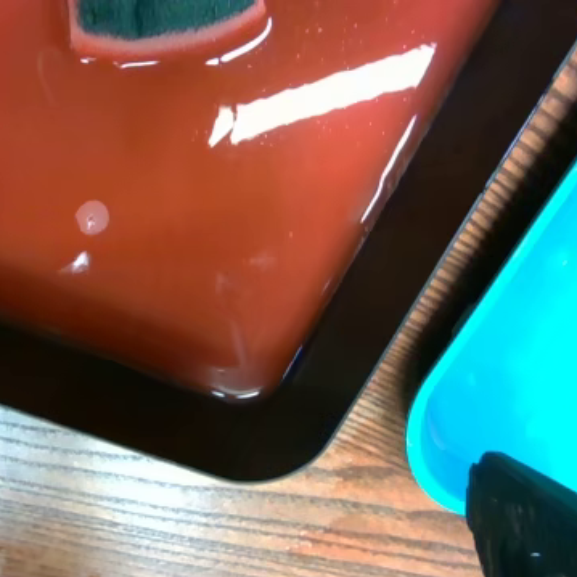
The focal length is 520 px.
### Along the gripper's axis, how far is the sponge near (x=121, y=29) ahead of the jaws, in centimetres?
roughly 7.5 cm

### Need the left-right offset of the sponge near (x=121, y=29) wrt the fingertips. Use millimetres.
left by 23 mm

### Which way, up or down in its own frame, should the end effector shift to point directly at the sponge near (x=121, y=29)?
up

